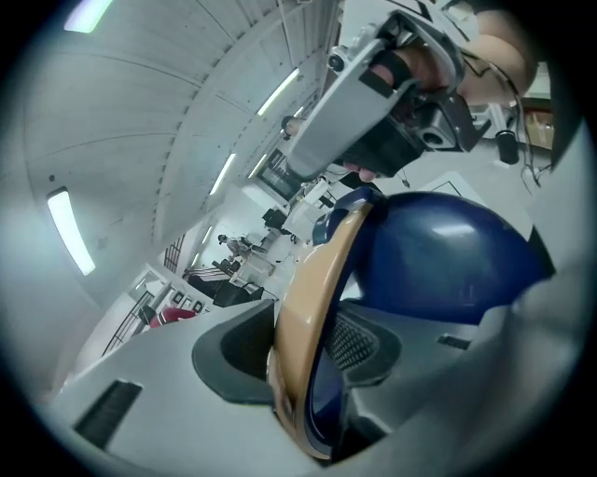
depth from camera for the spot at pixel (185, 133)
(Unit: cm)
141

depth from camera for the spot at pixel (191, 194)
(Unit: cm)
295

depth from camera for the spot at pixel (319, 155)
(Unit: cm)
8

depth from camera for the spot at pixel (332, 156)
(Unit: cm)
8

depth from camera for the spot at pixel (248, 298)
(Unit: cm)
230

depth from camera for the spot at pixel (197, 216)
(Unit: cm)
394

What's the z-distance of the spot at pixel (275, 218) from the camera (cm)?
312

